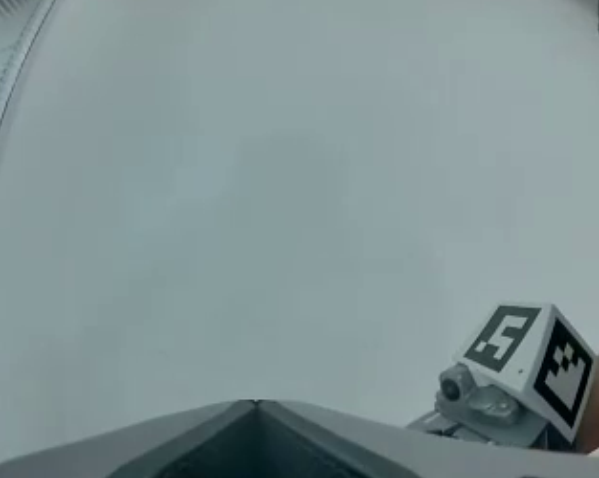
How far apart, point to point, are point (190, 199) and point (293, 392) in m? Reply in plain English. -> 0.526m or so.
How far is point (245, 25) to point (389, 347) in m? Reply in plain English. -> About 0.987m, straight-line.
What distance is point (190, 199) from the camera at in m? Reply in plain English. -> Somewhere near 0.670m.
